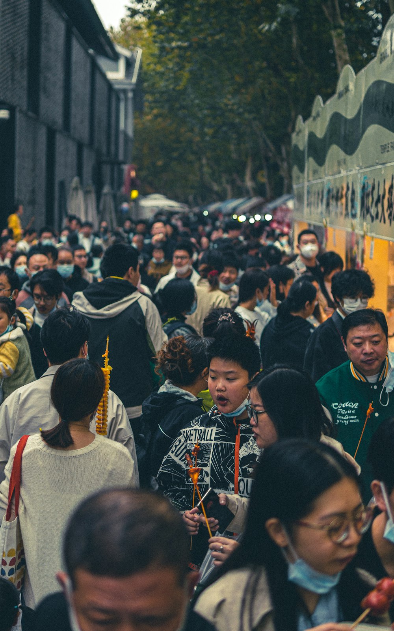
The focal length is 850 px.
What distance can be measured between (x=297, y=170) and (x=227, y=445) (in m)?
17.9

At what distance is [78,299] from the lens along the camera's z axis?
5848 millimetres

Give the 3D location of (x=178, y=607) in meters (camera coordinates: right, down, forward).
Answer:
(-0.04, 0.61, 1.78)

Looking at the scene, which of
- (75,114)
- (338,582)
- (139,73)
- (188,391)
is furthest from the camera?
(139,73)

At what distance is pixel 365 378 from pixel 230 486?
1254mm

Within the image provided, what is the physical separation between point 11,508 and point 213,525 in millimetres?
806

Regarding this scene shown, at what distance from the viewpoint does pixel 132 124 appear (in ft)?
188

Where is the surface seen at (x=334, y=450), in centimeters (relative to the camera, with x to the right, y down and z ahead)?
(37, 36, 228)

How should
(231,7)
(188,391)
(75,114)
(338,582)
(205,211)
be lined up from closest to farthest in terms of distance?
(338,582), (188,391), (231,7), (75,114), (205,211)

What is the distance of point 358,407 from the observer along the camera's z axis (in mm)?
4410

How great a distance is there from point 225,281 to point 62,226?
16.8 m

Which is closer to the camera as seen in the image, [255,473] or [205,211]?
[255,473]

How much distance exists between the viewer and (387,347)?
4516 millimetres

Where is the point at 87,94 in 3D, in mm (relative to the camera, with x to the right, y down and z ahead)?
(-3917, -7883, 30266)

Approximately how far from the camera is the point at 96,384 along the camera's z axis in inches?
137

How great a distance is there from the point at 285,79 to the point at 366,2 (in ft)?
32.4

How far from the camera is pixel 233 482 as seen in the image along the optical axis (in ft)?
11.5

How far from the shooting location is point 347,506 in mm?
2117

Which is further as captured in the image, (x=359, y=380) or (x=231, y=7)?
(x=231, y=7)

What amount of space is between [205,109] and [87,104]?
6.85m

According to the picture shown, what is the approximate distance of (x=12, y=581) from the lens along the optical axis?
11.1ft

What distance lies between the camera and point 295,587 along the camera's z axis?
214 centimetres

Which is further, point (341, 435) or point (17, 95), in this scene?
point (17, 95)
